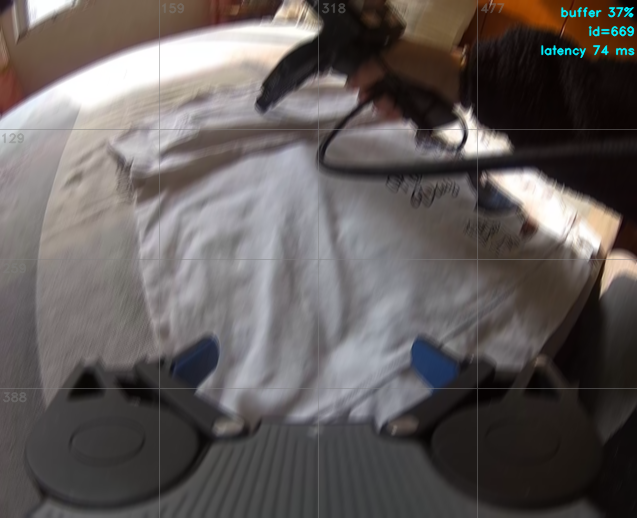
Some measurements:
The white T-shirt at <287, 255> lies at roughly 208 mm from the camera.
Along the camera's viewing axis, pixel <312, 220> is 229 mm out.
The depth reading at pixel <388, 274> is 204 mm.
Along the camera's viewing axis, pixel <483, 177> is 297 mm out.
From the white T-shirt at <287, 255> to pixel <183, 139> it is 194 mm.
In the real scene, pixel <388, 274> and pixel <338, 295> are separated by 41 mm, point to point.
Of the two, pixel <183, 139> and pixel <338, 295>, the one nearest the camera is pixel <338, 295>.
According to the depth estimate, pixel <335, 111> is 349 mm from the camera.
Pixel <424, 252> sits 220 mm from the camera.
